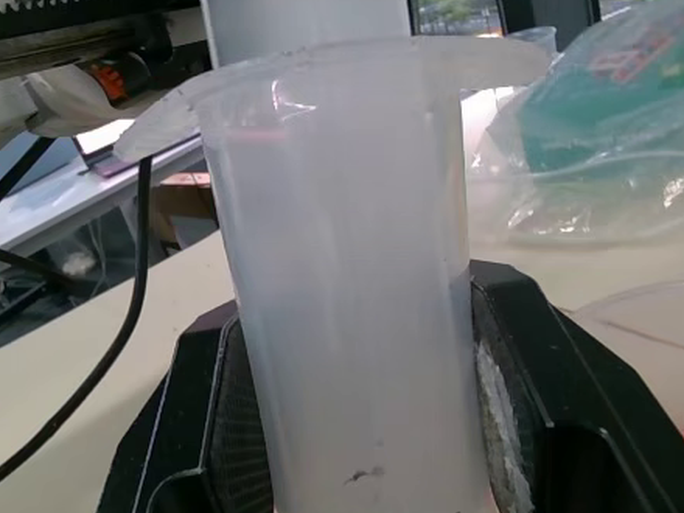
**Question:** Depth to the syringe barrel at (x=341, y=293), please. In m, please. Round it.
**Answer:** approx. 0.08 m

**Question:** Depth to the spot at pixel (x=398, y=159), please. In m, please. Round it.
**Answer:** approx. 0.07 m

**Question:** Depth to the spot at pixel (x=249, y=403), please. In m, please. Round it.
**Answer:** approx. 0.08 m

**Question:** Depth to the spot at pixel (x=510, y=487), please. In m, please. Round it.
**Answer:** approx. 0.07 m

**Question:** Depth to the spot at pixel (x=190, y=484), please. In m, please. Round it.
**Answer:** approx. 0.06 m

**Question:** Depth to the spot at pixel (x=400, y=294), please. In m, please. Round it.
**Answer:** approx. 0.08 m

